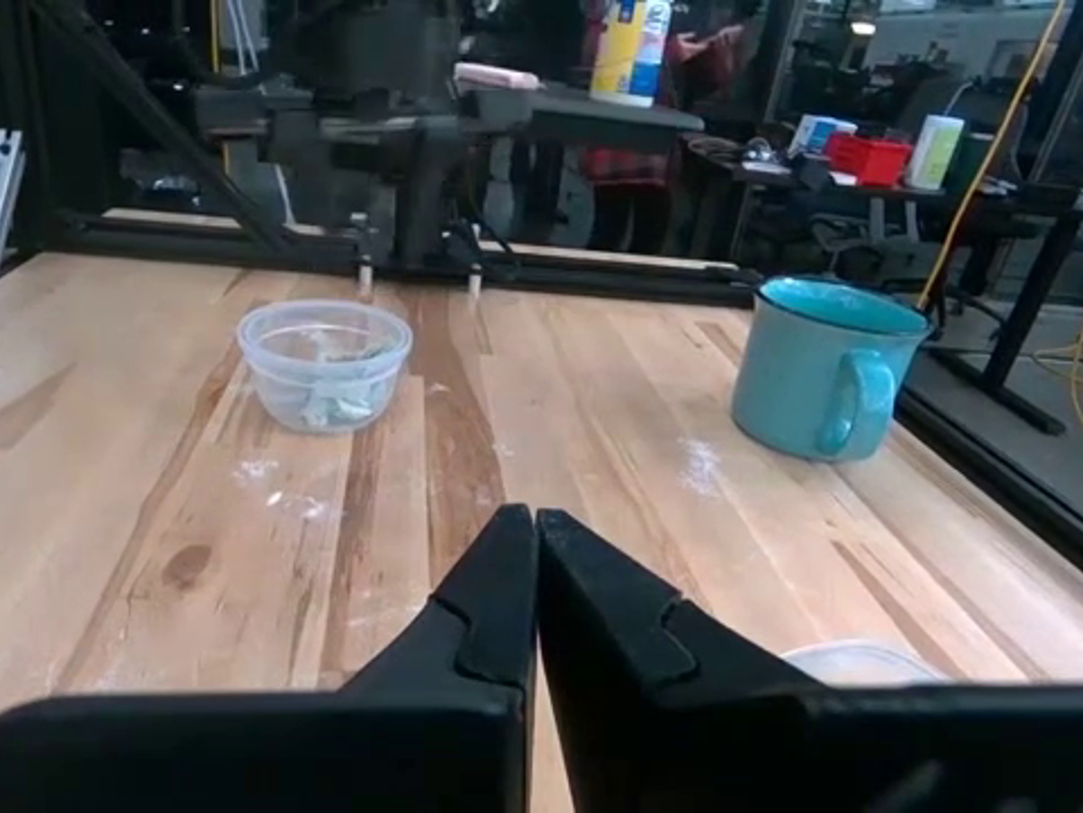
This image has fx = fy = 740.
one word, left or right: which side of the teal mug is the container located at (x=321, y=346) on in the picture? Left
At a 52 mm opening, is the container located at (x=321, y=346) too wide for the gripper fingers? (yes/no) Yes
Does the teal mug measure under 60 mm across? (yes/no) No
